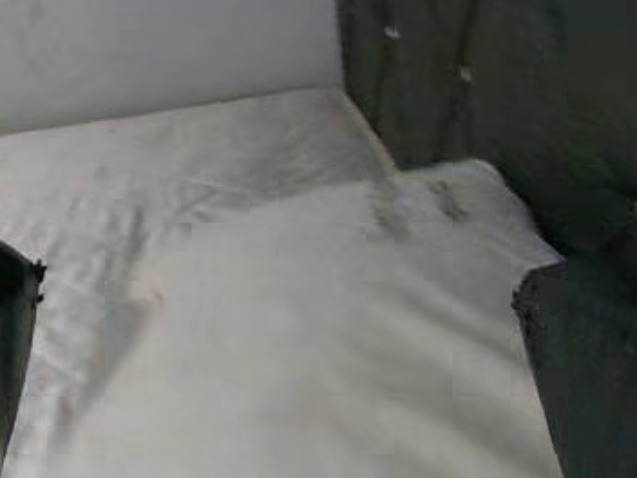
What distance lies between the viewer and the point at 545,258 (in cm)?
42.4

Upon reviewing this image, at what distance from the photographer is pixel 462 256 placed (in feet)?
1.310

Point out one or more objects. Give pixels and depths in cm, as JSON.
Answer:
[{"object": "pillow", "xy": [330, 435], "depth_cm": 27.8}]

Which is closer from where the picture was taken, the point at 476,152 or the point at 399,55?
the point at 476,152

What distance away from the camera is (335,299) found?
1.186ft

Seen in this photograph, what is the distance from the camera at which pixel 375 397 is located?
29.2 centimetres

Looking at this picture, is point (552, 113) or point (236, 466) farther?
point (552, 113)

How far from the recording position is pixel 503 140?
22.90 inches

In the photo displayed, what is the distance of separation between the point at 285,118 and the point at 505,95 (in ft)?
2.209

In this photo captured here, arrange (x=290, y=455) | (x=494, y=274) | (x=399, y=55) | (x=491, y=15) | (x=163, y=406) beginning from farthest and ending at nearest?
(x=399, y=55) > (x=491, y=15) > (x=494, y=274) > (x=163, y=406) > (x=290, y=455)

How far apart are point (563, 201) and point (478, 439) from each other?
26.7 centimetres

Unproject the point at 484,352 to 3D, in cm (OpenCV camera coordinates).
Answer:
(6.6, 4.6, 31.2)

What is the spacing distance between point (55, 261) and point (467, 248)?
1.854 ft

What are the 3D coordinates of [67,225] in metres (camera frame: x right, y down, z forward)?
(-0.319, -0.017, 0.913)

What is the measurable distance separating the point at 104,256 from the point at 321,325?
0.545 metres

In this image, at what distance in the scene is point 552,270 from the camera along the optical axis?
0.103 m

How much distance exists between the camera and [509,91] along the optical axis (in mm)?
561

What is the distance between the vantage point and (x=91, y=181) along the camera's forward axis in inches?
41.31
